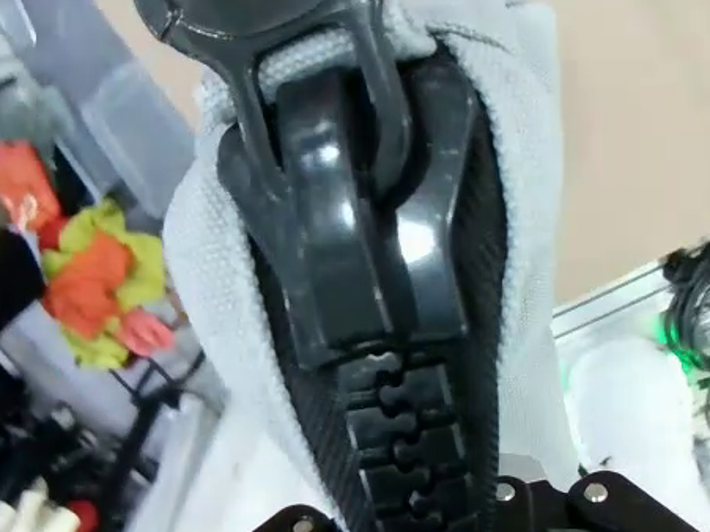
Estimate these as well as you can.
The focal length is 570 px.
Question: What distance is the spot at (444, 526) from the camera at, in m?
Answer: 0.073 m

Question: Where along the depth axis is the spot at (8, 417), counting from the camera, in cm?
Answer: 222.7 cm

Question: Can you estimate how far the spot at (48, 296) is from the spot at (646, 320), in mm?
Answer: 1418 mm

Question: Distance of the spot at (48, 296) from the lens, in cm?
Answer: 140.1 cm

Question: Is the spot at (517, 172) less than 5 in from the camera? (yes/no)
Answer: yes

